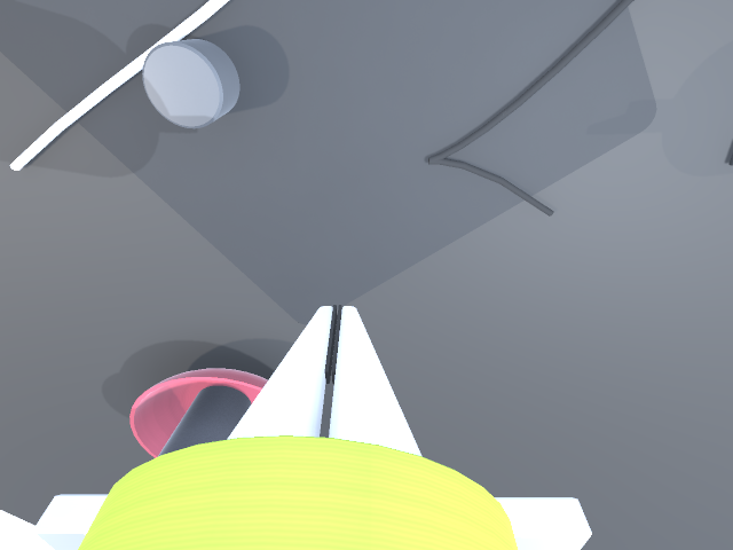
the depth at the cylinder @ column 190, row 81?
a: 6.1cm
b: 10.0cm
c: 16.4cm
c: 16.4cm
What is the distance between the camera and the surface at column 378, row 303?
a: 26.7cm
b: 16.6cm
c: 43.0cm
a: 26.7cm
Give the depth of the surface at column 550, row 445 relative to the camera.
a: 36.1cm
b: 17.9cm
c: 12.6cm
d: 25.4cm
a: 36.1cm
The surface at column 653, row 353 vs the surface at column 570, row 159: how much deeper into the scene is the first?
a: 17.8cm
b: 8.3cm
b: 8.3cm
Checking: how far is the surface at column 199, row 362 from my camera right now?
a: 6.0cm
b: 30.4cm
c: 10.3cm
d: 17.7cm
b: 30.4cm
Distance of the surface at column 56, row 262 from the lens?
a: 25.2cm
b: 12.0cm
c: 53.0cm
a: 25.2cm
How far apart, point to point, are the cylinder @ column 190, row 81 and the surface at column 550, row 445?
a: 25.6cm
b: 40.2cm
b: 40.2cm
